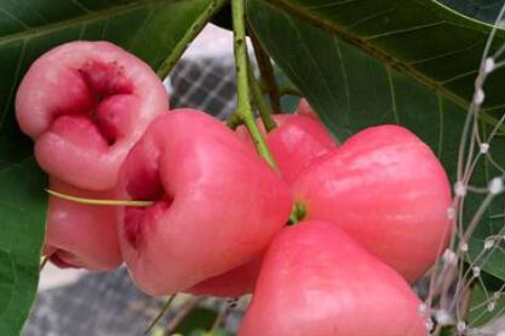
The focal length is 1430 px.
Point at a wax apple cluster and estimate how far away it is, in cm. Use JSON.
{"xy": [244, 218], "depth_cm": 37.9}
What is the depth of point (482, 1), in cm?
49.1
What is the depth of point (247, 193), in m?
0.379
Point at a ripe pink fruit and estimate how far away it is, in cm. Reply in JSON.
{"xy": [326, 317], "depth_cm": 36.2}
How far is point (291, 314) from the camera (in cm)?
36.5
